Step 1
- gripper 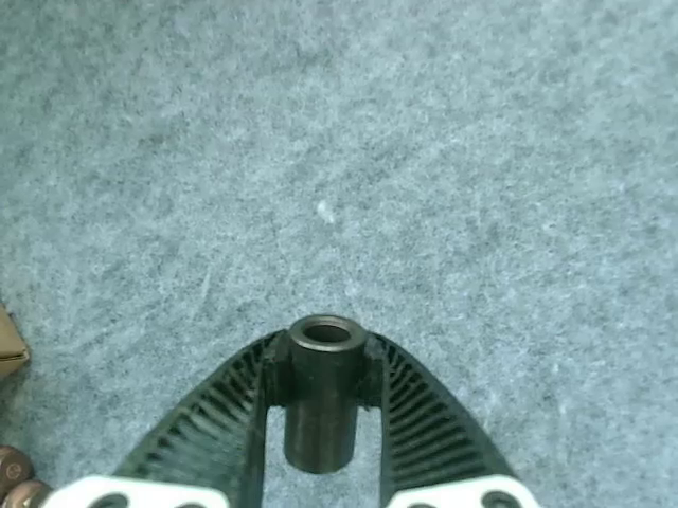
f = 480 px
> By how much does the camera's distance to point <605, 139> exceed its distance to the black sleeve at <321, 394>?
4.9 cm behind.
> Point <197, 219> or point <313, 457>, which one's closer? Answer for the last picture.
Point <313, 457>, by the look of it.
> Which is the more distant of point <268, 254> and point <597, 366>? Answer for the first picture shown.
It would be point <268, 254>.
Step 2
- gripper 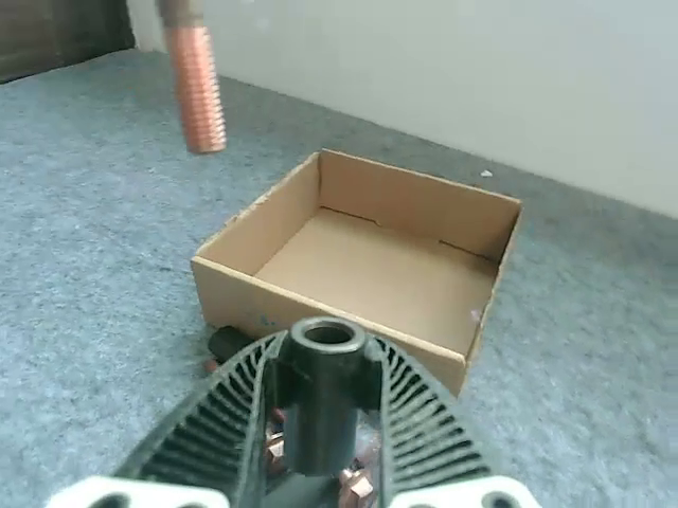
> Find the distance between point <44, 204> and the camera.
Estimated at 38.5 cm.
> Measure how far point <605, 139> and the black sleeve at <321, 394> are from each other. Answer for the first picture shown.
About 12.5 cm apart.
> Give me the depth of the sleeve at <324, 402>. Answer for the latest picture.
Roughly 10.8 cm.
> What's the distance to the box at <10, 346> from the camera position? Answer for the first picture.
Close to 18.9 cm.
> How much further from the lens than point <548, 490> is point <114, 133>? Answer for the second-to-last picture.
Point <114, 133> is 4.7 cm farther back.
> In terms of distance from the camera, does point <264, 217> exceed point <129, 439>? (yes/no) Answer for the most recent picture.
Yes.
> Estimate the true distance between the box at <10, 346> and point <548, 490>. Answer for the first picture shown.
It comes to 20.5 cm.
